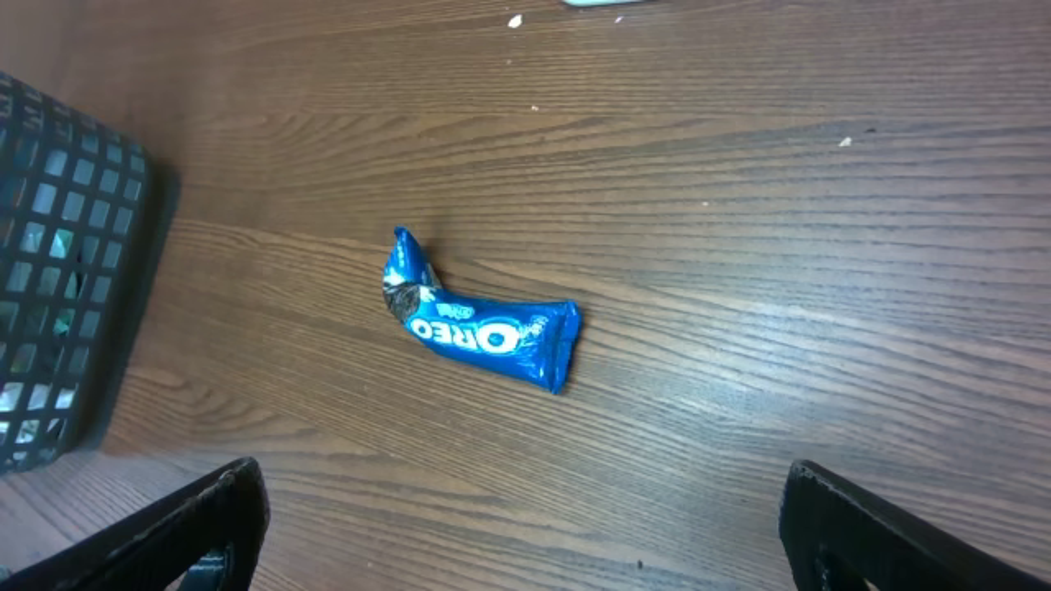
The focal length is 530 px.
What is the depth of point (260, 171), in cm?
54.6
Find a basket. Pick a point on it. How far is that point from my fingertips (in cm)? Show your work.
Where the fingertips would meet: pixel (519, 488), depth ~ 9.5 cm
Basket: pixel (82, 229), depth ~ 50.4 cm
Ahead = object depth - fingertip depth = 50.4 - 9.5 = 40.9 cm
Right of the fingertips ~ -41.9 cm
Down from the fingertips ~ -9.6 cm
Total distance = sqrt(ahead**2 + right**2 + down**2) = sqrt(40.9**2 + (-41.9)**2 + (-9.6)**2) = 59.3 cm
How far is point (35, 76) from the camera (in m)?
0.813
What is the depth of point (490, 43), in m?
0.450
